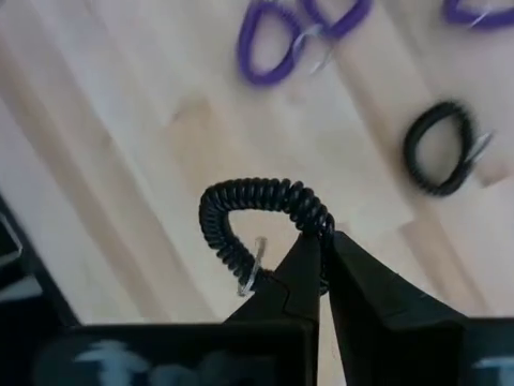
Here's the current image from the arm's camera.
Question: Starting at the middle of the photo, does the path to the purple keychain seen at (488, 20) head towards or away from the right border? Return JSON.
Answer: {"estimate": "towards"}

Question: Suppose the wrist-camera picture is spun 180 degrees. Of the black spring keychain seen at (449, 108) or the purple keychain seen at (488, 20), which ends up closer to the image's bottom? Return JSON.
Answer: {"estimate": "the purple keychain"}

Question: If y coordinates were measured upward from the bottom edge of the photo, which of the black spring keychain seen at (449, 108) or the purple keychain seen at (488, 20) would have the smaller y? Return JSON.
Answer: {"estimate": "the black spring keychain"}

